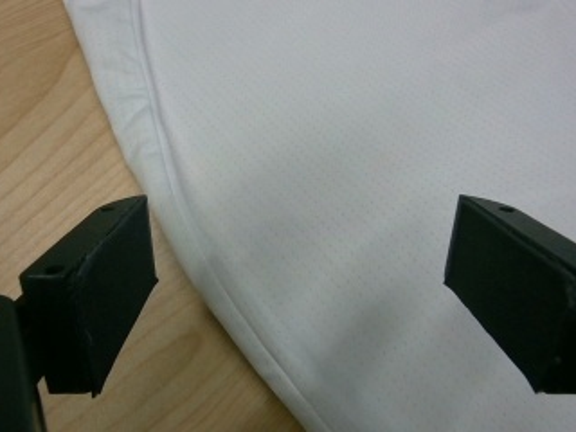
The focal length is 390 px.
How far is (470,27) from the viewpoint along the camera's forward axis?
0.587ft

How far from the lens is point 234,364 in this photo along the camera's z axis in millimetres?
116

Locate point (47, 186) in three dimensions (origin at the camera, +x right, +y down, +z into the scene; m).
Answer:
(-0.085, -0.010, 0.133)

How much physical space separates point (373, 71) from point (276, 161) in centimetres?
6.0

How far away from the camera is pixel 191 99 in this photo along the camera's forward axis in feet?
0.499

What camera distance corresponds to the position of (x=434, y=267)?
0.133m

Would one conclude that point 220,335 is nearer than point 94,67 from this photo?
Yes

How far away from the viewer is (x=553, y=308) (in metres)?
0.069

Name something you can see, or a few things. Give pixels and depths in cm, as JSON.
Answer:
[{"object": "shirt", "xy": [391, 135], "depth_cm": 15.2}]

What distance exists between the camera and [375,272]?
0.131 m

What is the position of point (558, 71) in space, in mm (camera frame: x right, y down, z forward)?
(116, -62, 173)

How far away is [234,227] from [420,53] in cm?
11.2

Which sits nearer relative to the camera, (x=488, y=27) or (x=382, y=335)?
(x=382, y=335)

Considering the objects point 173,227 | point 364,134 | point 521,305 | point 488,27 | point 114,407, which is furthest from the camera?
point 488,27

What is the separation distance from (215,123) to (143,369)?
0.090 metres

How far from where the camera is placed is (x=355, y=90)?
0.524 feet

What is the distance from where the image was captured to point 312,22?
0.173m

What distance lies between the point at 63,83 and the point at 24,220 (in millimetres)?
59
